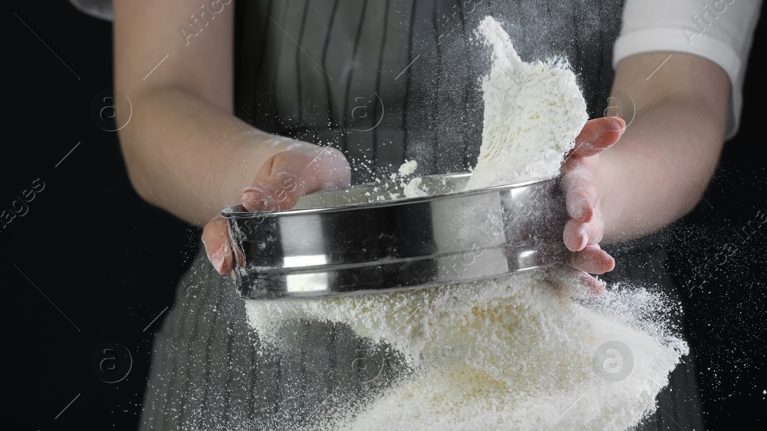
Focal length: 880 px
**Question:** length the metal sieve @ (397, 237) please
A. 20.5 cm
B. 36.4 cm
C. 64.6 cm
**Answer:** A. 20.5 cm

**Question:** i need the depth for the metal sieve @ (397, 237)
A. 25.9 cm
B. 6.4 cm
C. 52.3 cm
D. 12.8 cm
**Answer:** C. 52.3 cm

